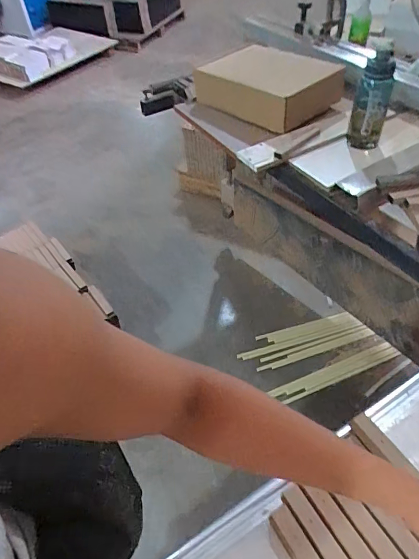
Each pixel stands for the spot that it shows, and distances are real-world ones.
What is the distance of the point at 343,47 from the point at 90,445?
4.720 ft

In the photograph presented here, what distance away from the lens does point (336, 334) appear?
1629 millimetres

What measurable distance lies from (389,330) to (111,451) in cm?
127.8

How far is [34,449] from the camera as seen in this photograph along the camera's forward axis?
40.1 cm

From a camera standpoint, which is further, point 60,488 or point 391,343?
point 391,343

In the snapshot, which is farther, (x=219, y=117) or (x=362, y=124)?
(x=219, y=117)

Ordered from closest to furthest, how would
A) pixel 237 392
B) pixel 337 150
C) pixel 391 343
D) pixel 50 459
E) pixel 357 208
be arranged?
pixel 237 392, pixel 50 459, pixel 357 208, pixel 337 150, pixel 391 343

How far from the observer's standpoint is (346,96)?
3.768ft

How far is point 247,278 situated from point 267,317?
19.4cm

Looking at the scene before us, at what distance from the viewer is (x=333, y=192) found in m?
0.957

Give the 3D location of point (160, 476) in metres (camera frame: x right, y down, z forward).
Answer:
(-0.149, 0.595, 1.225)

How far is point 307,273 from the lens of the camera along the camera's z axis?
168.0 cm

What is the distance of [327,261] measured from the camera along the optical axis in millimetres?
1571

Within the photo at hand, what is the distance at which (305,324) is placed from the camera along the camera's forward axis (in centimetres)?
166.3

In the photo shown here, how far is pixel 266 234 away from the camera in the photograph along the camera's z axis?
5.685ft

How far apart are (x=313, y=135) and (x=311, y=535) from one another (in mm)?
935

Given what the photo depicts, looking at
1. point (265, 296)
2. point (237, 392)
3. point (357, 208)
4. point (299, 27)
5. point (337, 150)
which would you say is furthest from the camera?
point (265, 296)

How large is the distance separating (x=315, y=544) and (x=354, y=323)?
1.278m

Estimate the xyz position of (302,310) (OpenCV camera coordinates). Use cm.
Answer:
(39.7, 13.0, 173.1)

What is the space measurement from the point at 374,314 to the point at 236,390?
1263mm

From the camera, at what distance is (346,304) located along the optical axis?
1.592 metres

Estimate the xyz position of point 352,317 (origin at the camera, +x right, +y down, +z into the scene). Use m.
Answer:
(0.566, 0.152, 1.613)

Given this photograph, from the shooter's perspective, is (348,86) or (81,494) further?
(348,86)
